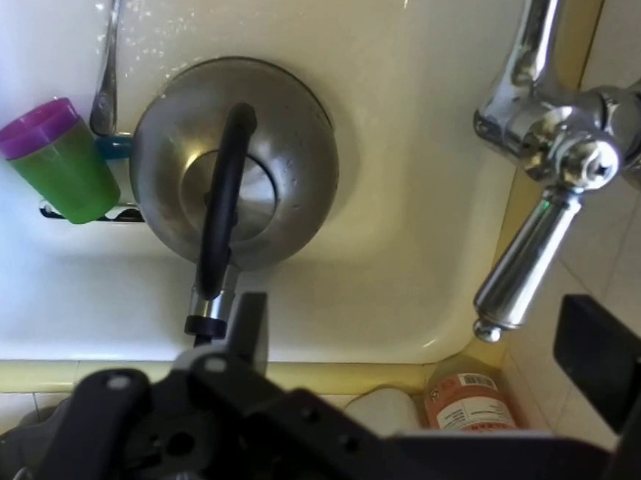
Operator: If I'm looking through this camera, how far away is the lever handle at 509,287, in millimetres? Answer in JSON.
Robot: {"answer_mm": 197}
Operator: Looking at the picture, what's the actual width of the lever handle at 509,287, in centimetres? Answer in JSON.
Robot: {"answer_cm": 1.6}
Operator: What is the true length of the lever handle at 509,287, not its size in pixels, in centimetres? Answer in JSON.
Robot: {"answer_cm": 6.4}
